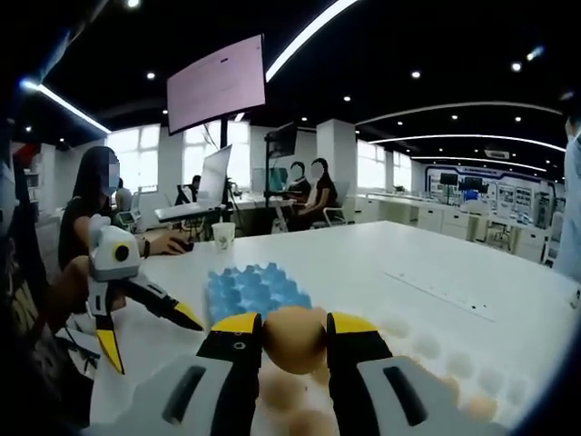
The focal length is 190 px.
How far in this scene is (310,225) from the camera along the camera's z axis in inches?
93.02

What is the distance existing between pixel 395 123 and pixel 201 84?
4.930 m

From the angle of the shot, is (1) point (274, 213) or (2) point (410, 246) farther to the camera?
(1) point (274, 213)

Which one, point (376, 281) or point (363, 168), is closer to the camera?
point (376, 281)

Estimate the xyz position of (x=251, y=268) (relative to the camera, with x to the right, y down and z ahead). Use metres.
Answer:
(-0.084, 0.087, 0.378)

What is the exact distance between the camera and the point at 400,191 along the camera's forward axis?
5345 mm

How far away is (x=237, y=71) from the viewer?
576 millimetres

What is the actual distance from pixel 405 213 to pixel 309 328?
12.042 feet

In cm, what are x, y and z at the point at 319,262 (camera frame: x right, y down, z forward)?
(6.8, 9.7, 49.2)

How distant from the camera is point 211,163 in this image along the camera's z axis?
83.3 centimetres

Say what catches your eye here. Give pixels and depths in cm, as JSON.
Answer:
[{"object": "blue egg tray", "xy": [254, 291], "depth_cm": 29.2}]

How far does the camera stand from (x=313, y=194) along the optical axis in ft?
8.272

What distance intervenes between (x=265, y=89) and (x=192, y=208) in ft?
1.865

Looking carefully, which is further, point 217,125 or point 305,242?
point 217,125

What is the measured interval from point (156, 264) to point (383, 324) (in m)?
0.534

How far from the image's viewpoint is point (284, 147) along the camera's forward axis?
1.807 m

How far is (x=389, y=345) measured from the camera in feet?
0.533

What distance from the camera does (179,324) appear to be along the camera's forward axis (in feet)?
0.685
